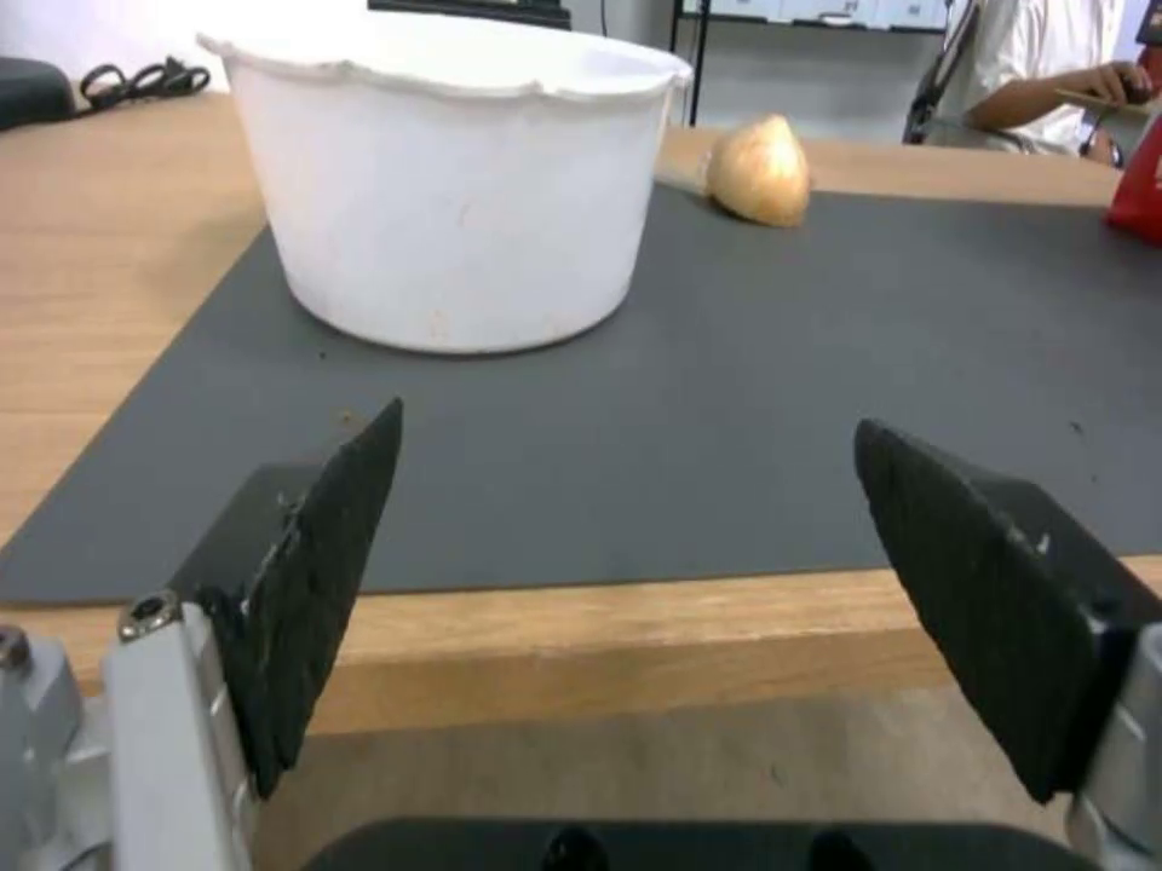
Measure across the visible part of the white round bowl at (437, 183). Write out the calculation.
Physical size ≈ 18.6 cm
Endpoints: (253, 162), (645, 208)
Size in pixels = √((645 − 253)² + (208 − 162)²) = 395 px
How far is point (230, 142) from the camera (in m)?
0.538
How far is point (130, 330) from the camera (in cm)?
27.8
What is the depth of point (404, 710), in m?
0.171
